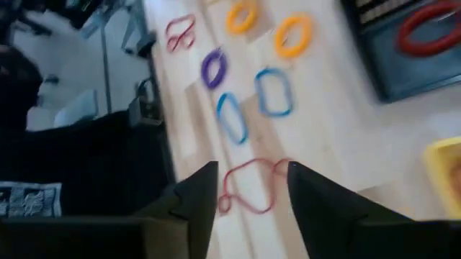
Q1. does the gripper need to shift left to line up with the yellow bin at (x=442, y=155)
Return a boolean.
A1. false

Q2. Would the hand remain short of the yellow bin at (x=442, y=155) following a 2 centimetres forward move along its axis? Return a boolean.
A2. true

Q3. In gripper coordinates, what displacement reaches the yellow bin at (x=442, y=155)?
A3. right by 14.4 centimetres, down by 2.1 centimetres, forward by 5.6 centimetres

